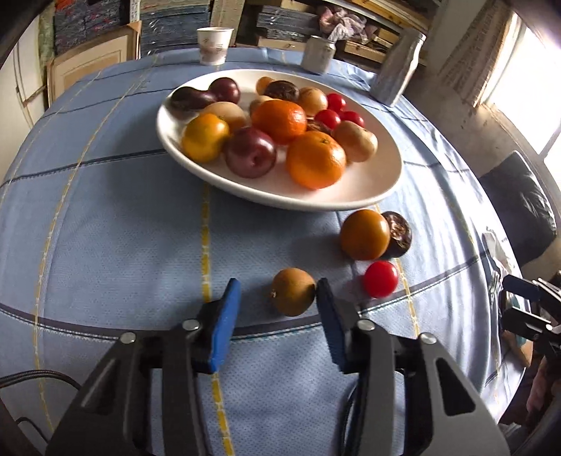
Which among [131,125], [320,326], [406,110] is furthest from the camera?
[406,110]

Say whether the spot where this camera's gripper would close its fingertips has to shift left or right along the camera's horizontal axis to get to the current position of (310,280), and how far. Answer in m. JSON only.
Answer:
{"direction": "right", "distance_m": 0.019}

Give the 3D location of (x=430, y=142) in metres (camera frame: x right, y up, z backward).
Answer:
(0.316, 0.184, -0.336)

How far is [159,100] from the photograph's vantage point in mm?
227

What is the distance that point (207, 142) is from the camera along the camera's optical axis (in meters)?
0.139

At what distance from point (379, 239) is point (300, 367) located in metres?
0.099

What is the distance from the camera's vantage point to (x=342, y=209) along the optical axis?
0.135m

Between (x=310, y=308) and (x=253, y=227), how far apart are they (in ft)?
0.230

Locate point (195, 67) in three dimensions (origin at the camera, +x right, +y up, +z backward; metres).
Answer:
(-0.163, 0.326, -0.314)

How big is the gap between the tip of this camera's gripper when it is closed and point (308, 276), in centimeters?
2.2

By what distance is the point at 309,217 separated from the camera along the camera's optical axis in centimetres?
17.2

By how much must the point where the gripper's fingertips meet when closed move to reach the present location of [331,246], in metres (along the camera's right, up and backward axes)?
(0.042, 0.023, -0.032)

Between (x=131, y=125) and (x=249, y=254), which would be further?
(x=131, y=125)

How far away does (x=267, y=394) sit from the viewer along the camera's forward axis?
0.102m

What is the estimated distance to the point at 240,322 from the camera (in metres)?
0.122

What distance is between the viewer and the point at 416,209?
0.212m

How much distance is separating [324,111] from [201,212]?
0.563 feet

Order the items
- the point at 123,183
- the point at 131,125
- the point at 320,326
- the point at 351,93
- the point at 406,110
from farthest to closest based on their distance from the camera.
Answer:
the point at 406,110 > the point at 351,93 > the point at 131,125 > the point at 123,183 > the point at 320,326

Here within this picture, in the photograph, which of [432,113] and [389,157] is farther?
[432,113]

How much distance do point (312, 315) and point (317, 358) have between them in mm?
30

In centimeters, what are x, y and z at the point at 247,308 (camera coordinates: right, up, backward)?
(-1.9, -4.8, -12.8)

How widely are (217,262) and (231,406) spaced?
0.095m

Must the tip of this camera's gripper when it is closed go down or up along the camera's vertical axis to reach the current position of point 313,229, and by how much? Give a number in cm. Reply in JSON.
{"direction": "up", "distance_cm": 3.6}

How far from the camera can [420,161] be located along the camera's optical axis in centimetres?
27.7

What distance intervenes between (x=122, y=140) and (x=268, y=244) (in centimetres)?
20.1

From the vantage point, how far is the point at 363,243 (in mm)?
139

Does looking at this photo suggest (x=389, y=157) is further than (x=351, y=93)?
No
